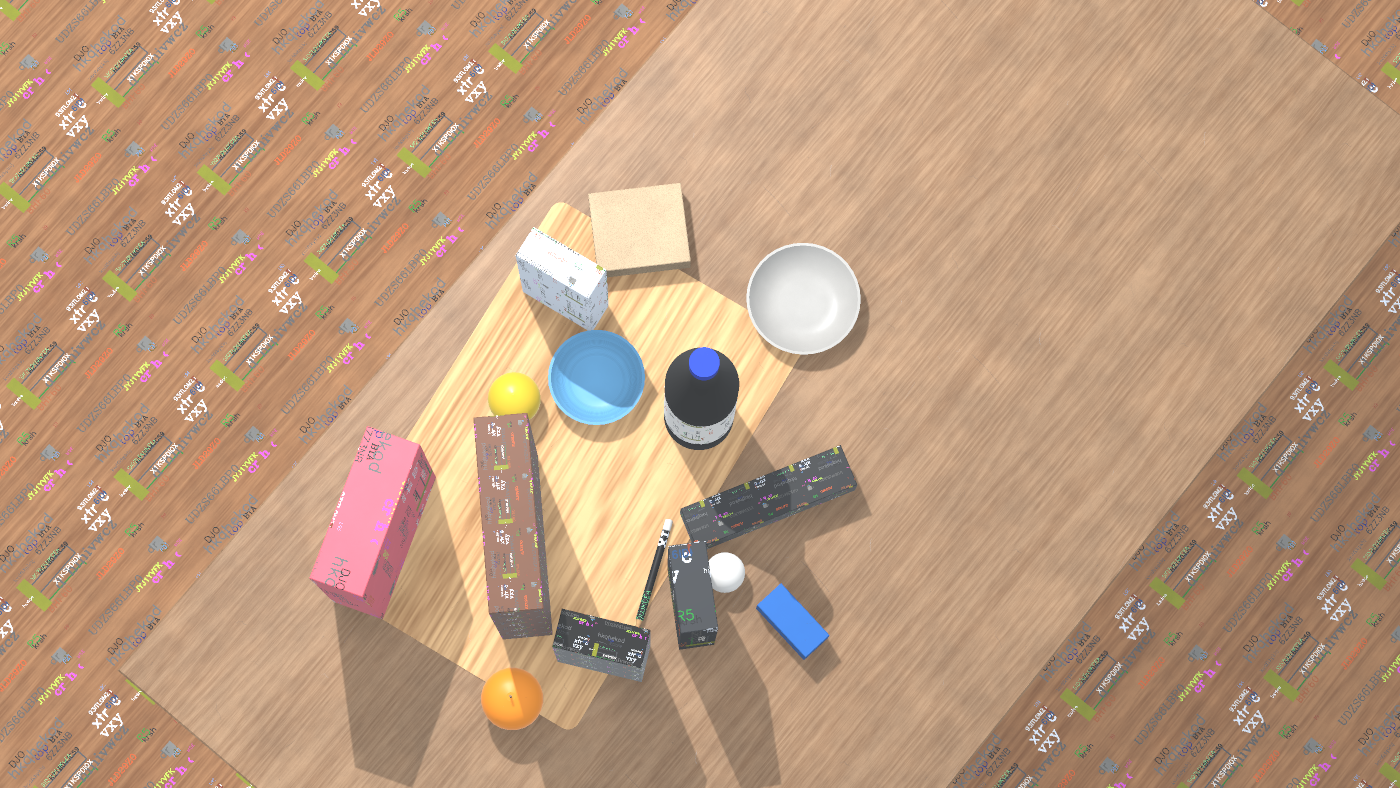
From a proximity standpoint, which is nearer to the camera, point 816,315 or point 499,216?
point 816,315

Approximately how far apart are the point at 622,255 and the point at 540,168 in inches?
32.71

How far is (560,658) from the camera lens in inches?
114.80

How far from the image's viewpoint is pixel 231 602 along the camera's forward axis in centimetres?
297.5

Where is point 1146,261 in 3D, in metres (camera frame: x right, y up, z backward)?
(0.490, 0.145, -3.061)

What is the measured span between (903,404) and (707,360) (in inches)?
14.70

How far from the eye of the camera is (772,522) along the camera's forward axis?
2.993 m

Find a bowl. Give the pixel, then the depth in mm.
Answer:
(596, 377), 3021 mm

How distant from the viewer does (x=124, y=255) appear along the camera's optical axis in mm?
3789

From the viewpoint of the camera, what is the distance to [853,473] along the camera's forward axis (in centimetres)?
301.2

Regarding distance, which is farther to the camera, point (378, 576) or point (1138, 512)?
point (1138, 512)

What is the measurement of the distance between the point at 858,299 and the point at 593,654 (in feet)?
1.674

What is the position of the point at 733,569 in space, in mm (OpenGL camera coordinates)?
(35, -186, -2950)

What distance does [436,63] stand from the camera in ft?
12.618

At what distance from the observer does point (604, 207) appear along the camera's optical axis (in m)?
3.027

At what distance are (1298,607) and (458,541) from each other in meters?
1.299

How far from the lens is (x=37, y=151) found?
3.813 metres

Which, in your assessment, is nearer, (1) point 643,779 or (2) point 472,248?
(1) point 643,779
